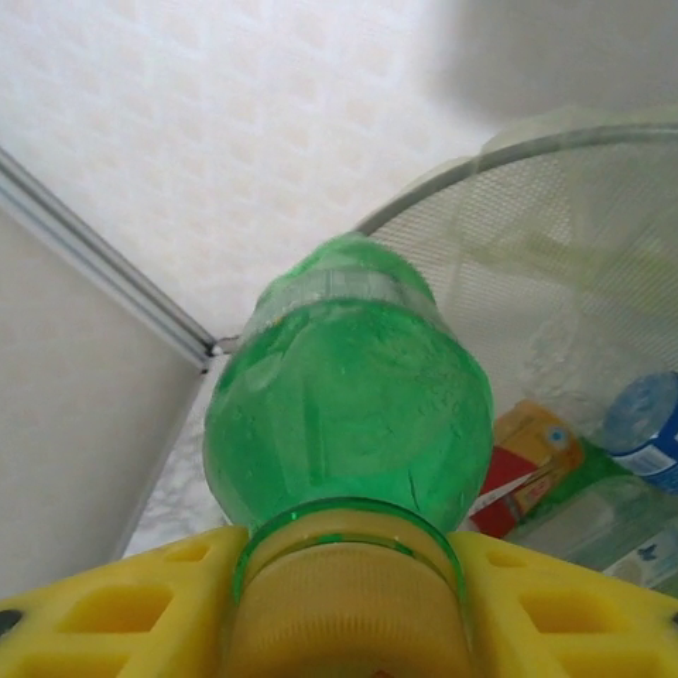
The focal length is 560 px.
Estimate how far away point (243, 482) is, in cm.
9.6
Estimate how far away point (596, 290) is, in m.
0.321
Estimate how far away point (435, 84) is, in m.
0.387
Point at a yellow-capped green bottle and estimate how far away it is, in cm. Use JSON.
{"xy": [349, 445], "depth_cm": 8.9}
